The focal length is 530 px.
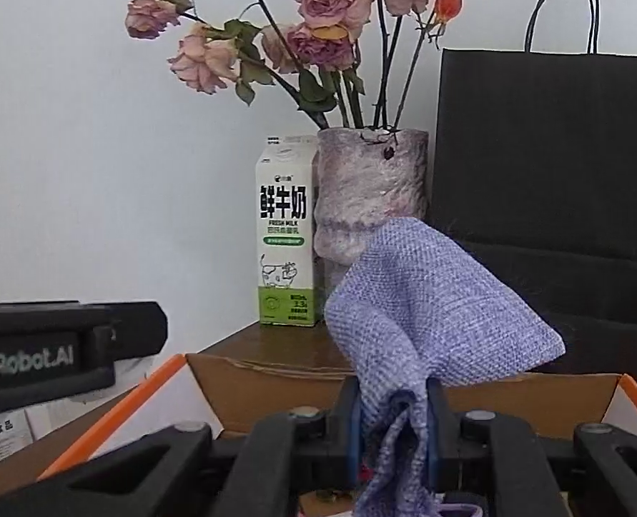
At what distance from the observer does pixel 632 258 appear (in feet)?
1.445

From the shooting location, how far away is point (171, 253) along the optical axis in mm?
878

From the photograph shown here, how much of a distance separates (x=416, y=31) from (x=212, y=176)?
0.384 metres

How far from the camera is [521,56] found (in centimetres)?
47.7

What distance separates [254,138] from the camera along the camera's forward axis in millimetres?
754

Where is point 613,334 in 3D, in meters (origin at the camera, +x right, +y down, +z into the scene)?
(0.286, 0.075, 0.460)

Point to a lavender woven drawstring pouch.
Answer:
(427, 320)

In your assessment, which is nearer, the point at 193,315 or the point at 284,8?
the point at 284,8

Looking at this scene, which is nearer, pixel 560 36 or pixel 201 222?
pixel 560 36

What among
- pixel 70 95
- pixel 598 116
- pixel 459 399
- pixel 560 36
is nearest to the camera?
pixel 459 399

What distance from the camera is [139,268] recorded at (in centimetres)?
92.7

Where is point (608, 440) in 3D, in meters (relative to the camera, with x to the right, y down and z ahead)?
(0.049, 0.032, 0.078)

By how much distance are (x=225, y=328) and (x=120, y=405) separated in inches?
21.58

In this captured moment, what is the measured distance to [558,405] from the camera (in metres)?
0.340

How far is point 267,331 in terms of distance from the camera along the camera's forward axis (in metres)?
0.646

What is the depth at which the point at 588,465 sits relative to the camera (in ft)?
0.248

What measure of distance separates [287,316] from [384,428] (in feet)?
1.784

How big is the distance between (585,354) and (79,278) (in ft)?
3.093
